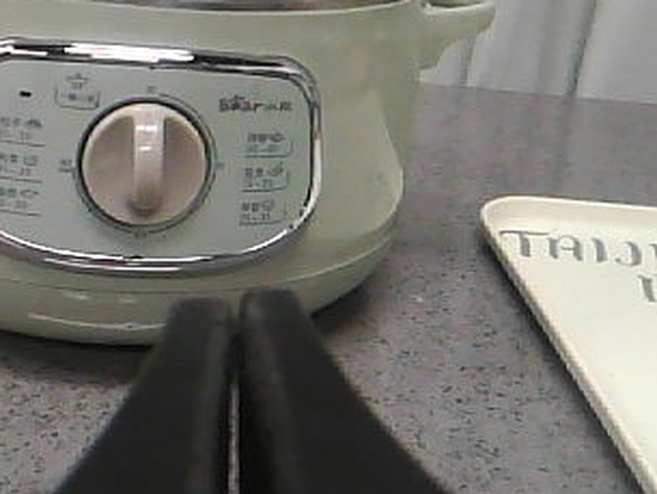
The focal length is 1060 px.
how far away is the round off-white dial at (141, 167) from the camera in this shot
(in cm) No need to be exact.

31 centimetres

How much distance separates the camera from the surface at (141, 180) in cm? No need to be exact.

32 centimetres

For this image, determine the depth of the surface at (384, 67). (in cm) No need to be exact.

38 centimetres

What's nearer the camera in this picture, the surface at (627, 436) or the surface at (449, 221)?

the surface at (627, 436)

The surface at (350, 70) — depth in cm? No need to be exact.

36 centimetres

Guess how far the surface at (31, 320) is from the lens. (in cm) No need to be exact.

35 centimetres

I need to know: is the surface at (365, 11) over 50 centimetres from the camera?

no

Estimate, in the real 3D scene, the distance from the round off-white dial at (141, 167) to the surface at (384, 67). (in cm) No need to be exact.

11 centimetres

